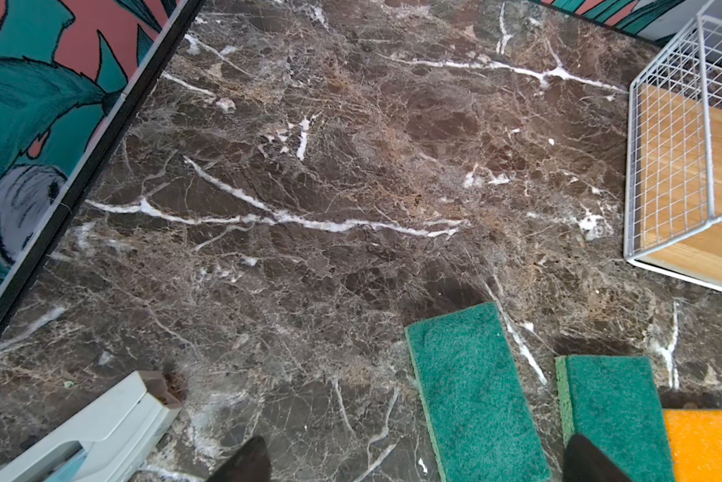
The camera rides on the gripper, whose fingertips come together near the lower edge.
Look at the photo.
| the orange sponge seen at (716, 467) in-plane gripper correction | 220 millimeters right and 153 millimeters down. |
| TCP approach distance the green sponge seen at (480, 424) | 102 millimeters. |
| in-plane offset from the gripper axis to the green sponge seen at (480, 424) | 48 millimeters right and 115 millimeters down. |
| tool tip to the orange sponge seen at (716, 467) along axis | 97 millimeters. |
